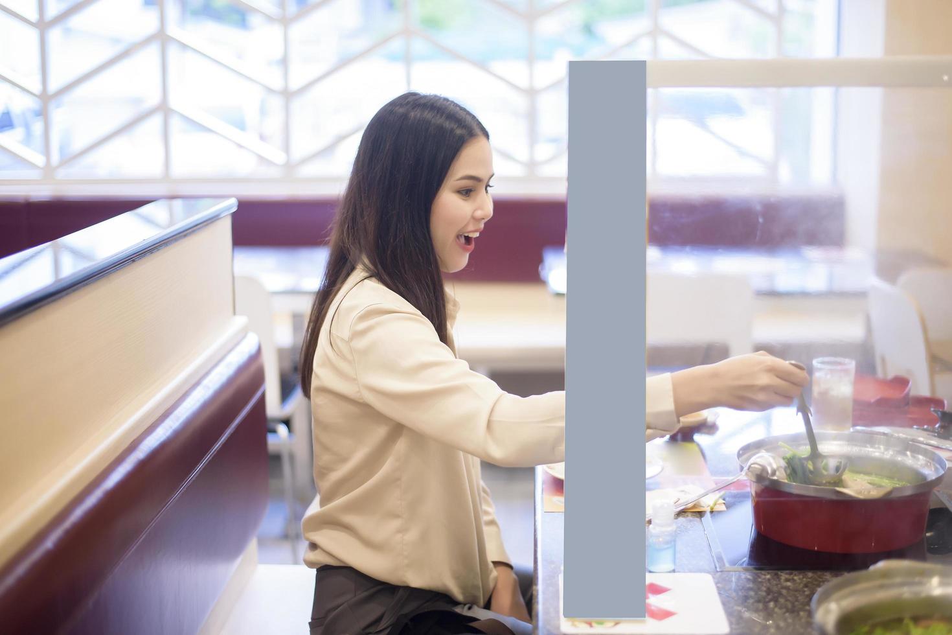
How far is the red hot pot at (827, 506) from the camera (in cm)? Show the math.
Edge pixels: (739, 463), (945, 463)
True span ≈ 23.6 cm
Apparent span = 945 - 739 = 206 px
Focal length ≈ 980 px
Depth = focal length × true span / apparent span = 980 × 23.6 / 206 = 112.3 cm
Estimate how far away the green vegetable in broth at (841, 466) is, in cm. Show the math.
Edge pixels: (782, 456), (907, 484)
True span ≈ 15.2 cm
Apparent span = √((907 - 782)² + (484 - 456)²) = 128 px
Depth = focal length × true span / apparent span = 980 × 15.2 / 128 = 116.4 cm
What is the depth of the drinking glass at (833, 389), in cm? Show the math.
Edge pixels: (834, 356), (831, 430)
True span ≈ 9.3 cm
Apparent span = √((834 - 831)² + (430 - 356)²) = 74 px
Depth = focal length × true span / apparent span = 980 × 9.3 / 74 = 123.2 cm
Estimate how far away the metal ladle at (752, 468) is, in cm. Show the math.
Edge pixels: (647, 515), (785, 463)
True span ≈ 17.9 cm
Apparent span = √((785 - 647)² + (515 - 463)²) = 147 px
Depth = focal length × true span / apparent span = 980 × 17.9 / 147 = 119.3 cm
